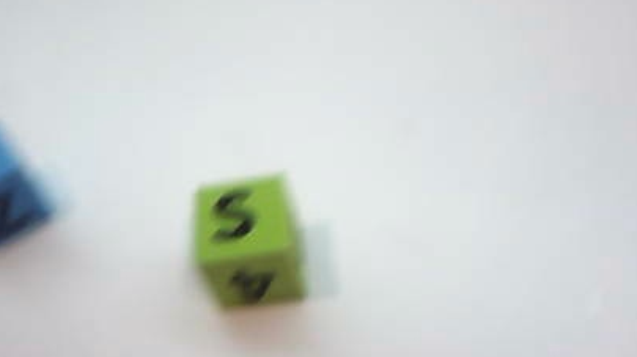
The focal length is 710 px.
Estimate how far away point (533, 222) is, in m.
0.411
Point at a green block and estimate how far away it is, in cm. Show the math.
Location: (249, 255)
Edges: (238, 181), (254, 302)
Size in pixels = √((254 - 238)² + (302 - 181)²) = 122 px
Real size ≈ 6.8 cm
Depth = focal length · real size / size in pixels = 710 · 6.8 / 122 = 39.6 cm
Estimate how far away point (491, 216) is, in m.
0.419
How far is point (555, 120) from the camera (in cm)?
46.3
